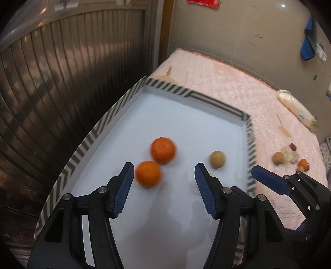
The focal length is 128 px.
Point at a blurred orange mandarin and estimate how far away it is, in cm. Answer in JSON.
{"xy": [148, 174], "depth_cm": 13.3}
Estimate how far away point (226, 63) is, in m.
0.475
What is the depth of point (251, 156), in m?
0.161
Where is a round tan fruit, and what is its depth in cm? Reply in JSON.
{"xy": [217, 160], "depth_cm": 15.9}
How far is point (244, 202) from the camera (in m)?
0.064
